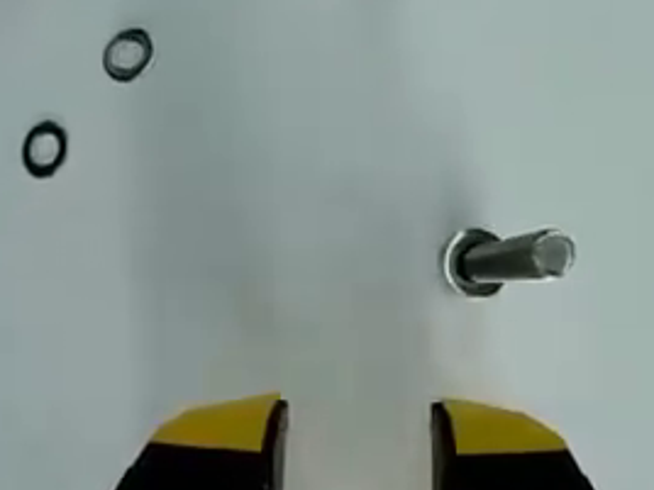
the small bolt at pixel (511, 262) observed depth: 0.106 metres
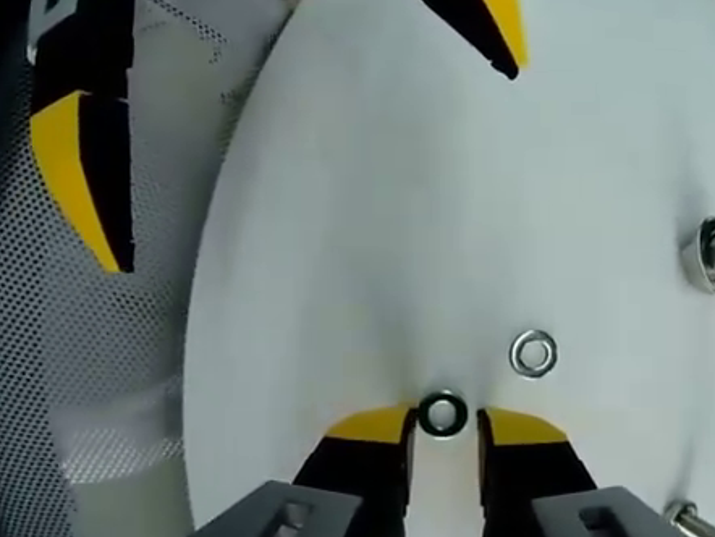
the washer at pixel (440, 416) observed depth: 0.116 metres
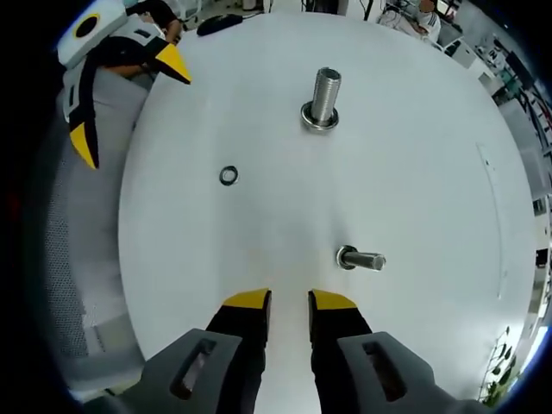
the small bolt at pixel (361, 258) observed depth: 0.108 metres
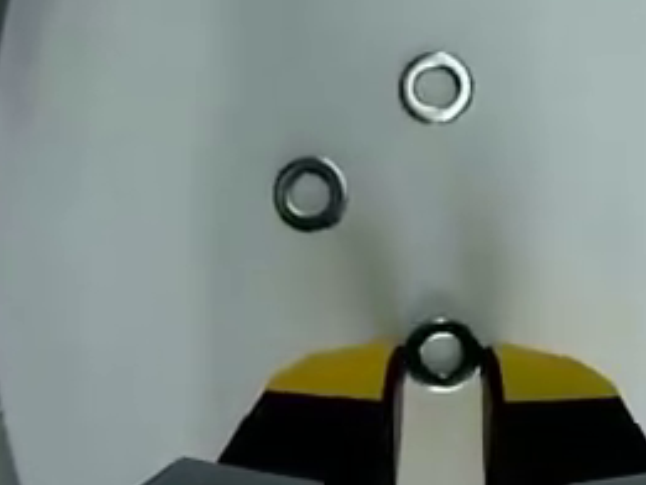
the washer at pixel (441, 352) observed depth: 0.124 metres
